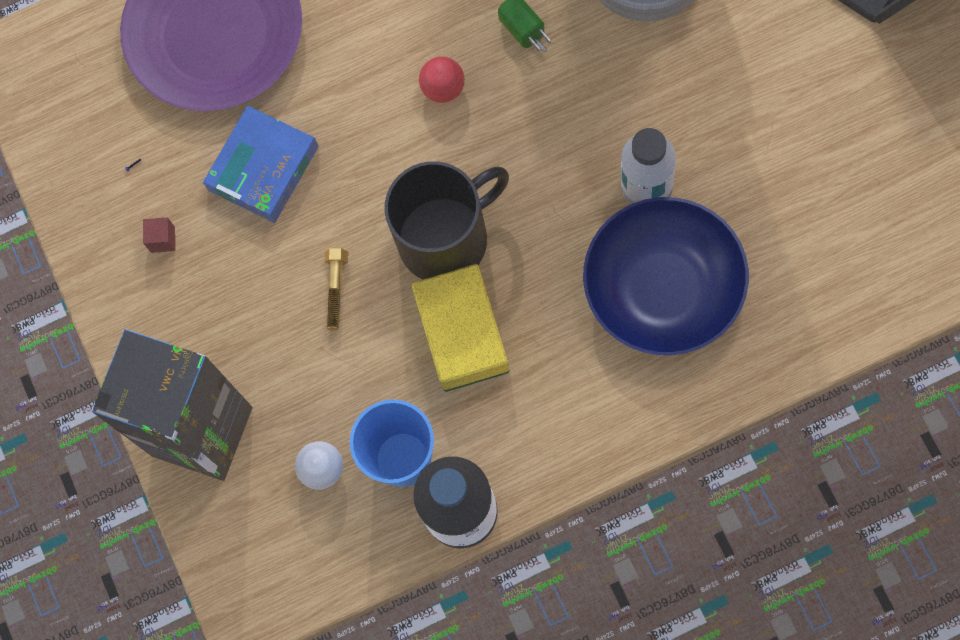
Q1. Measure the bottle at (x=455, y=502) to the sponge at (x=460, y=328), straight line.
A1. 20 cm

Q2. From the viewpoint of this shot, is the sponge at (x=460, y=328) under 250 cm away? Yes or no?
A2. yes

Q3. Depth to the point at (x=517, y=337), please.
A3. 164 cm

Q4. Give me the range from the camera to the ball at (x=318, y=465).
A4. 157 cm

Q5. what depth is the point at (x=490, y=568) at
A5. 245 cm

